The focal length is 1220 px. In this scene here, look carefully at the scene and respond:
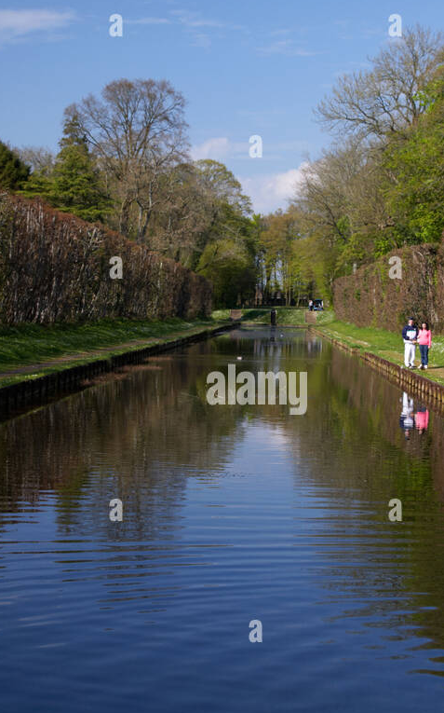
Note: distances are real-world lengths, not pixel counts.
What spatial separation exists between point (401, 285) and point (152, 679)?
4716 cm

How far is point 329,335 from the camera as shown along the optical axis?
219 ft

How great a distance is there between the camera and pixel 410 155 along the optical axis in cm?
5250

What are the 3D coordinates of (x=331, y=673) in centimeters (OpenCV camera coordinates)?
(59, 169, 640)

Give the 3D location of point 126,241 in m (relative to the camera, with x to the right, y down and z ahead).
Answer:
(-4.88, -5.81, 62.66)

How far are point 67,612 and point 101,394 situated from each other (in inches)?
707

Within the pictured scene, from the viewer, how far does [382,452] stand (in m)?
16.4

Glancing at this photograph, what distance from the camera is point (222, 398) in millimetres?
25333

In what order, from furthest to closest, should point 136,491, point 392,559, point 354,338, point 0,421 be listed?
point 354,338, point 0,421, point 136,491, point 392,559

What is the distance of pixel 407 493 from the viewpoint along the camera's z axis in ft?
41.9

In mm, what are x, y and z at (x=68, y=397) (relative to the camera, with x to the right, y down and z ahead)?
(-3096, 831, 24611)

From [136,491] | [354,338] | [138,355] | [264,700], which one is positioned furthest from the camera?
[354,338]

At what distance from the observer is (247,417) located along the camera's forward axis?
21.6m

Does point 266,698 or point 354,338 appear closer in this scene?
point 266,698

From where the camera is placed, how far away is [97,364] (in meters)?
33.3

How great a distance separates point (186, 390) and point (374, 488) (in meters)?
14.3

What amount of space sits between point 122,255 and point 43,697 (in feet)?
179

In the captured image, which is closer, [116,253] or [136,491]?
[136,491]

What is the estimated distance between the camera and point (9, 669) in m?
6.46

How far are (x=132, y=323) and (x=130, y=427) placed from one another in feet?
145

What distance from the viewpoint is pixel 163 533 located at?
404 inches

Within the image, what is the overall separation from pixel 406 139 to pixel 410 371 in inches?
1301

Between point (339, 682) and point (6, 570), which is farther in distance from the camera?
point (6, 570)
